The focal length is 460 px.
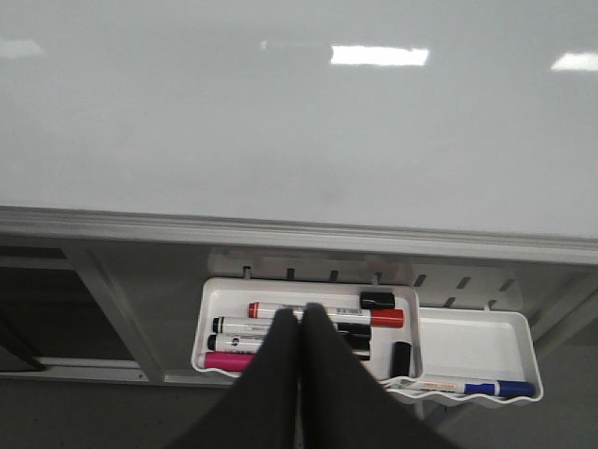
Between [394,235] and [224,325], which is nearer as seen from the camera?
[394,235]

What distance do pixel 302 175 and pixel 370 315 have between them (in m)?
0.183

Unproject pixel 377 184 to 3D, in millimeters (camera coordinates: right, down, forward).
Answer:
(49, -25, 284)

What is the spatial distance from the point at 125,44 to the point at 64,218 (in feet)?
0.375

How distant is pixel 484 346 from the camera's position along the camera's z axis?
17.06 inches

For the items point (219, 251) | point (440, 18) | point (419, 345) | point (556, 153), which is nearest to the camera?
point (440, 18)

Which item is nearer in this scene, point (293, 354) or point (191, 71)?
point (293, 354)

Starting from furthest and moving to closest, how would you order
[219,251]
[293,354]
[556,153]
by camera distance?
[219,251]
[556,153]
[293,354]

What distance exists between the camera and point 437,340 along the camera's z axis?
1.413 feet

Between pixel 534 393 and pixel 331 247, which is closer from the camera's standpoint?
pixel 331 247

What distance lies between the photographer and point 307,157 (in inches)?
10.96

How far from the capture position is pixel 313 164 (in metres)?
0.280

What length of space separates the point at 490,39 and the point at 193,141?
0.176 meters

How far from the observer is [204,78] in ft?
0.862

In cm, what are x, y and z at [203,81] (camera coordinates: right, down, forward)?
(-5.5, -8.2, 26.3)

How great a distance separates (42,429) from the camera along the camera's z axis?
980 millimetres

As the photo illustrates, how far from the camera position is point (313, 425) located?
0.268 ft

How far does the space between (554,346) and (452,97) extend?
33.9cm

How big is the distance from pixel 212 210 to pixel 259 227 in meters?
0.032

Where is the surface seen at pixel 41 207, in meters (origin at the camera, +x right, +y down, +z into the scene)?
(-0.161, -0.010, 0.293)

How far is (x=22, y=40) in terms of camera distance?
25.8cm

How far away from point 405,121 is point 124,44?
0.539 feet

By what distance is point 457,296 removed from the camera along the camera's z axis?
17.08 inches
